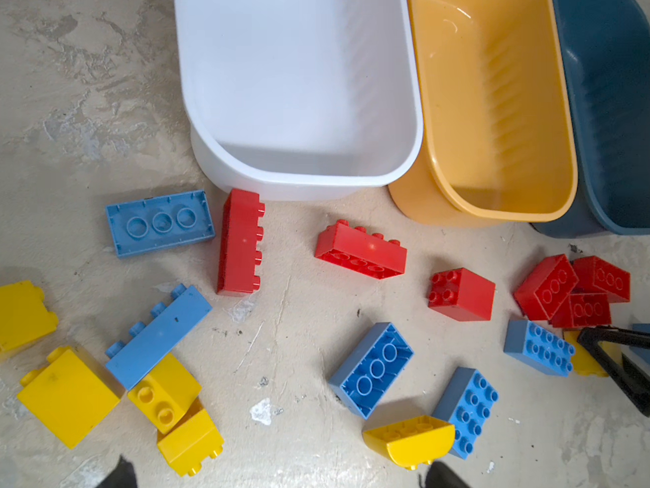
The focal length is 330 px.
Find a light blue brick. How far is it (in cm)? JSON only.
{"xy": [380, 356], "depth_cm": 25.3}
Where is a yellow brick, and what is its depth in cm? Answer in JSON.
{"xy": [3, 319], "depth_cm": 17.5}
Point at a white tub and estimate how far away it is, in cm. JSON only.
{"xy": [300, 81], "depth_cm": 27.2}
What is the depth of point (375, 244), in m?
0.247
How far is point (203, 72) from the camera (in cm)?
24.6
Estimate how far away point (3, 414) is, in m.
0.191
